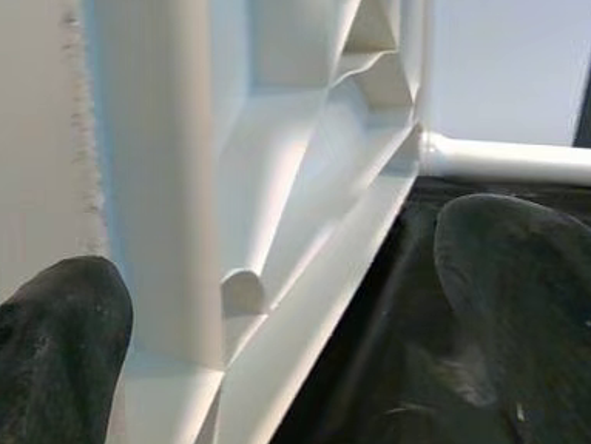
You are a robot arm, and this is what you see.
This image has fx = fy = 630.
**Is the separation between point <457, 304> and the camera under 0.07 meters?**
Nope

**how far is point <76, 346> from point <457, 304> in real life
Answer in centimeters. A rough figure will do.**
6 centimeters

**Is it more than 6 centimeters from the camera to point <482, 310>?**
Yep

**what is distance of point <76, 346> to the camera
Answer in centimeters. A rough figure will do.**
7 centimeters

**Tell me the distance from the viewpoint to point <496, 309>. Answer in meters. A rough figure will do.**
0.08 meters

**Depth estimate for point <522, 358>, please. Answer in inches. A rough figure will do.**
3 inches

